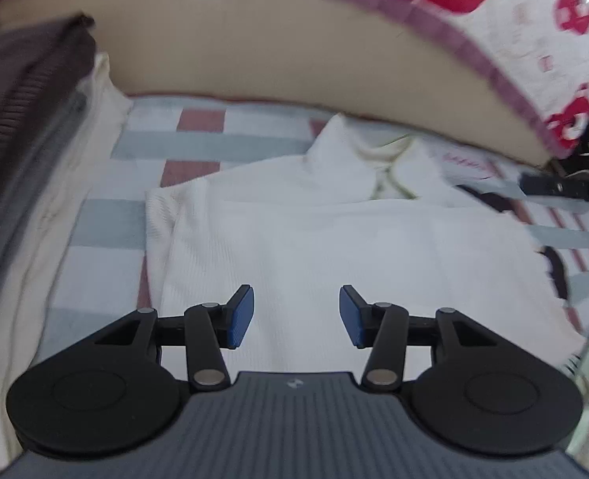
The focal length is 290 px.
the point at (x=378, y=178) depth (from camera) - 396 millimetres
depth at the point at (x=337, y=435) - 45 millimetres
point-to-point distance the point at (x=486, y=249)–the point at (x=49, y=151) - 553 millimetres
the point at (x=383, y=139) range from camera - 488 millimetres
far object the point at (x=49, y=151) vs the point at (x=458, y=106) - the point at (x=458, y=106)
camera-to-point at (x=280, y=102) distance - 477 millimetres
